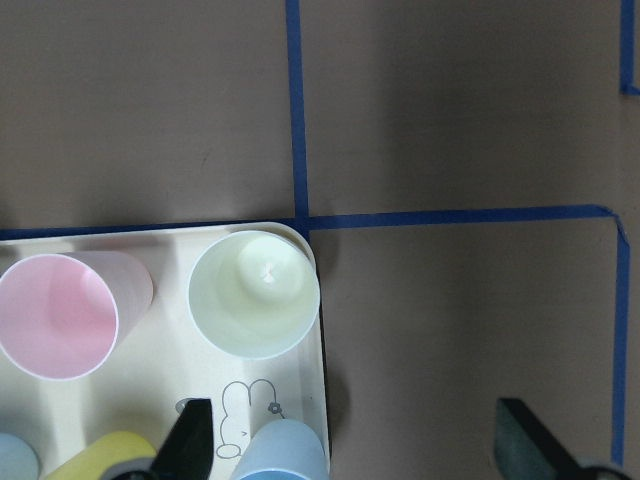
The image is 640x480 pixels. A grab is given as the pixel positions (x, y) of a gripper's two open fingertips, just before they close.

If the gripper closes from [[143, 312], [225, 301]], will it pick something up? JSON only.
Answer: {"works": false, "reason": "blocked"}

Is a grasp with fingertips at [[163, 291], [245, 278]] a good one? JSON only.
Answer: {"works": true}

